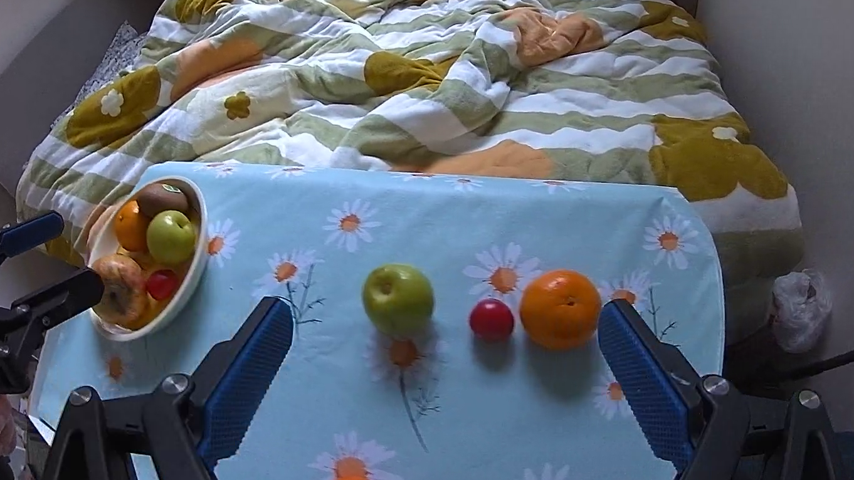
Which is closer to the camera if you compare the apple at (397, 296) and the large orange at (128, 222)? the apple
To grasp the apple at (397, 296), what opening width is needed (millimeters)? about 50 mm
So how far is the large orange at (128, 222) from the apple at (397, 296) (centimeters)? about 31.7 cm
